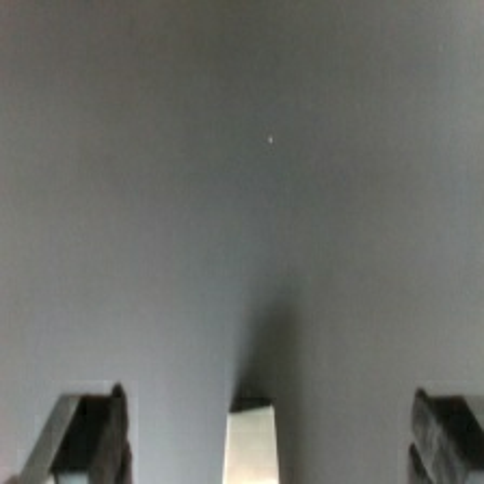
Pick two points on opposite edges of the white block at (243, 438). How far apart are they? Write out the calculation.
True span ~ 2.0 cm
Edges: (227, 438), (275, 438)
Span in pixels = 275 - 227 = 48 px
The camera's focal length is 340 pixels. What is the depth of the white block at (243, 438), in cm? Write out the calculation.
Depth = focal length * true span / span in pixels = 340 * 2.0 / 48 = 14.2 cm
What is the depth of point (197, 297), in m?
0.149
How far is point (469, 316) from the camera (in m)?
0.146
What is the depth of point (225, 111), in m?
0.139
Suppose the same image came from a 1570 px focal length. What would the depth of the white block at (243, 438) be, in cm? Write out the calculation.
Depth = focal length * true span / span in pixels = 1570 * 2.0 / 48 = 65.4 cm
